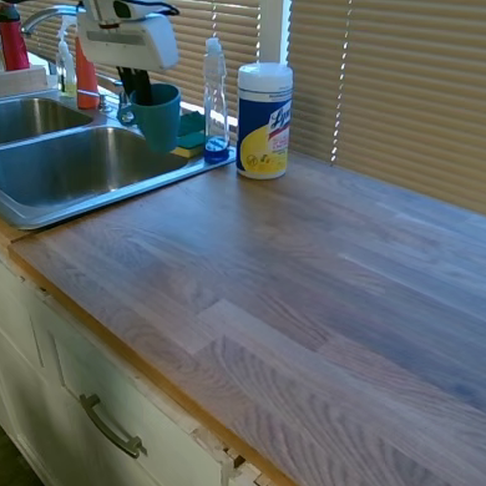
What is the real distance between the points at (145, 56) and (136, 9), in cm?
7.3
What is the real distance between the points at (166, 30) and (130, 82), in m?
0.13
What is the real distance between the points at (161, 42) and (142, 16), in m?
0.04
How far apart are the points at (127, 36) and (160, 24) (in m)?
0.07
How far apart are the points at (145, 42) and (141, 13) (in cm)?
4.5
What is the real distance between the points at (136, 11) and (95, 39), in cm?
14.4
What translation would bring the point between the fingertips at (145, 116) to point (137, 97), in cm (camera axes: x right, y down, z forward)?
-0.7, -2.1, -3.6
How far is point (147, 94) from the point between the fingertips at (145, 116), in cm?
4.4
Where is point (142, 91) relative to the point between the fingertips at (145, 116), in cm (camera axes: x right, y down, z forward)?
0.3, -3.0, -4.3
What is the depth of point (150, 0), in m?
0.69
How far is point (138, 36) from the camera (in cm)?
72.6
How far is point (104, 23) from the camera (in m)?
0.73
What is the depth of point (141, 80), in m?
0.80
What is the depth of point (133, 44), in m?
0.74
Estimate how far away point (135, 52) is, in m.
0.75
